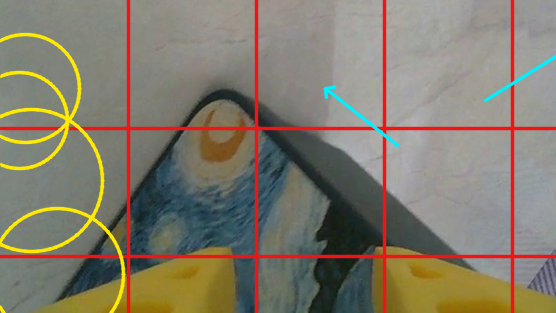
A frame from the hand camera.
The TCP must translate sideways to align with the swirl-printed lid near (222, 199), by 24 mm left.
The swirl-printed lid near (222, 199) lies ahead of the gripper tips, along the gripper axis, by 46 mm.
